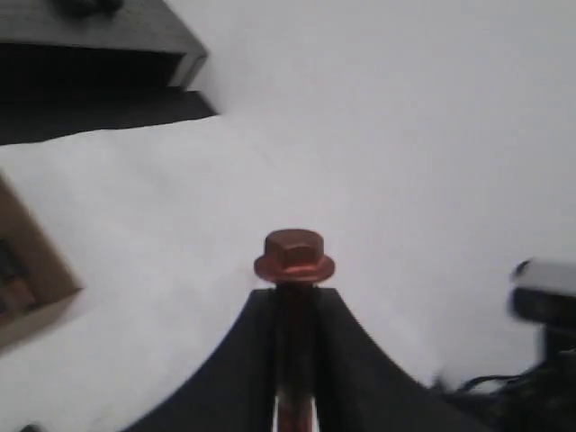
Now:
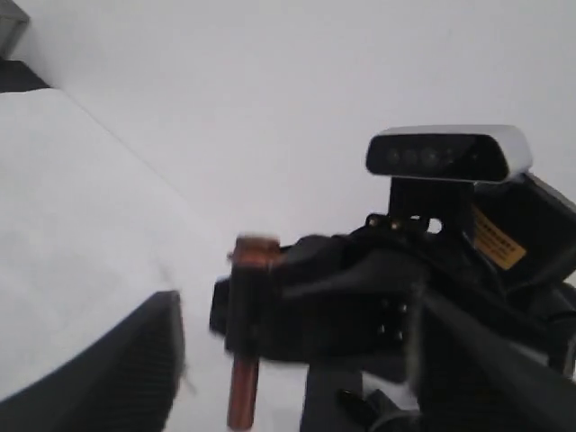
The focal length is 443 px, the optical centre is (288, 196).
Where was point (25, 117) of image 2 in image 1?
[198, 141]
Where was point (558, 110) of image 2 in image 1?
out of view
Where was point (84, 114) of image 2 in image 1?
[243, 140]
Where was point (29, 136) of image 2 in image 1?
[200, 158]
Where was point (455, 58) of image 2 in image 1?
out of view
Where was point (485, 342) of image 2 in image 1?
on the gripper
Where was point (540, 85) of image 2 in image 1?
out of view
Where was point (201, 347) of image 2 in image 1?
hidden
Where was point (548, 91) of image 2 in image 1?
out of view
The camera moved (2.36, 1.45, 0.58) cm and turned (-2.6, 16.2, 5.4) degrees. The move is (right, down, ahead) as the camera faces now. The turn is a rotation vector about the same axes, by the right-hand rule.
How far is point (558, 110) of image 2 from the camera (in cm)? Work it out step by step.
Match in image 1: out of view, so can't triangulate
Depth by eye ≈ 53.5 cm
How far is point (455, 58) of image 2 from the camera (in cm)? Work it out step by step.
Match in image 1: out of view, so can't triangulate
Depth by eye ≈ 54.8 cm
